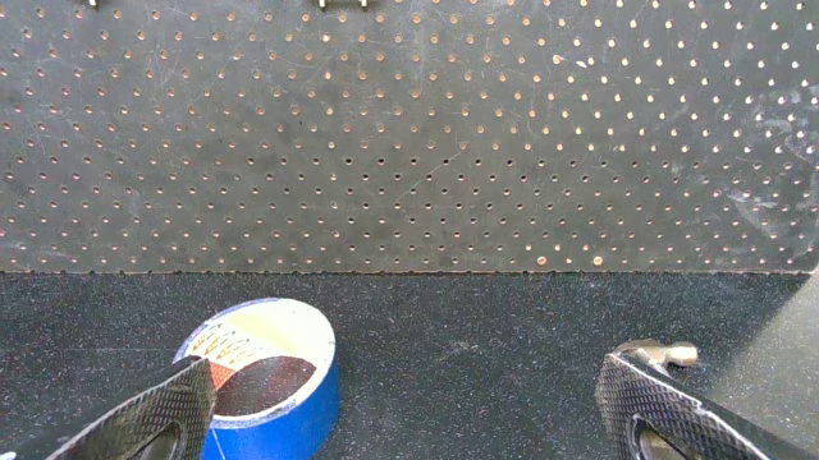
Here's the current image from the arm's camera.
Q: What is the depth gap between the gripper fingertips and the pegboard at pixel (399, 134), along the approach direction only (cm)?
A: 24.5 cm
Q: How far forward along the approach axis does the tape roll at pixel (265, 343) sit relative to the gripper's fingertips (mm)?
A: 131 mm
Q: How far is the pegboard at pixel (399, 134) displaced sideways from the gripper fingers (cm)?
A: Left by 1.1 cm
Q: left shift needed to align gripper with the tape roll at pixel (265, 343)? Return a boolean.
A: True
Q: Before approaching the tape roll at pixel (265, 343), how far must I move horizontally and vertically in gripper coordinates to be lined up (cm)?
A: Left by 9.5 cm / down by 11.8 cm
